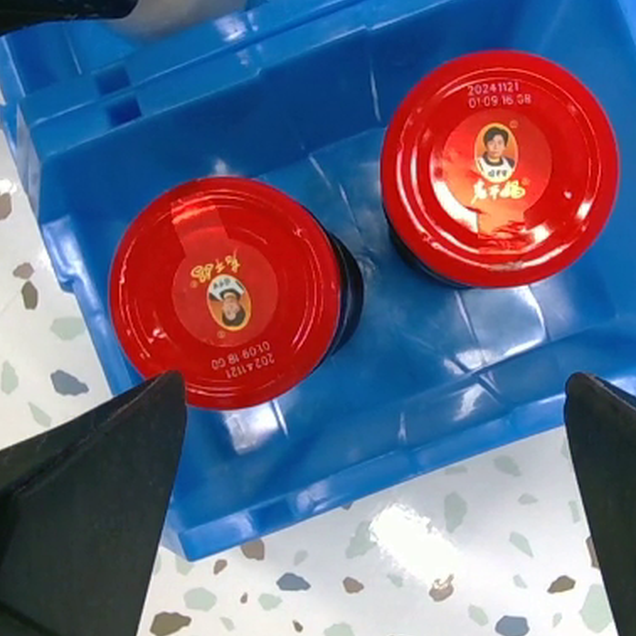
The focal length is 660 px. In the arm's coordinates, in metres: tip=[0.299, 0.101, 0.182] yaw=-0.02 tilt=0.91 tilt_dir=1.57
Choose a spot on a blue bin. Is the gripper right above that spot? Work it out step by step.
Blue bin: at (446, 374)
Where the gripper would land: (386, 360)
Error right in the image ~ 0.028 m
Error up in the image ~ -0.006 m
Image right, in the arm's axes = (cos(yaw), sin(yaw)) = (cos(-0.02), sin(-0.02)) = (1.000, -0.020)
Image up, in the arm's axes = (-sin(yaw), cos(yaw)) = (0.020, 1.000)
Move = error right * image right + error up * image up = 0.028 * (1.000, -0.020) + (-0.006) * (0.020, 1.000) = (0.028, -0.007) m
Target = tip + move = (0.299, 0.101) + (0.028, -0.007) = (0.327, 0.094) m
Distance to move = sqrt(0.028**2 + (-0.007)**2) = 0.029 m
Lined up (within 0.02 m)? 0.029 >= 0.02, so no
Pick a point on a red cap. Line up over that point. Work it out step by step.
Red cap: at (498, 152)
Where the gripper would land: (386, 360)
Error right in the image ~ 0.033 m
Error up in the image ~ 0.062 m
Image right, in the arm's axes = (cos(yaw), sin(yaw)) = (cos(-0.02), sin(-0.02)) = (1.000, -0.020)
Image up, in the arm's axes = (-sin(yaw), cos(yaw)) = (0.020, 1.000)
Move = error right * image right + error up * image up = 0.033 * (1.000, -0.020) + 0.062 * (0.020, 1.000) = (0.034, 0.061) m
Target = tip + move = (0.299, 0.101) + (0.034, 0.061) = (0.333, 0.162) m
Distance to move = sqrt(0.034**2 + 0.061**2) = 0.070 m
Lined up already (within 0.02 m)? 0.070 >= 0.02, so no
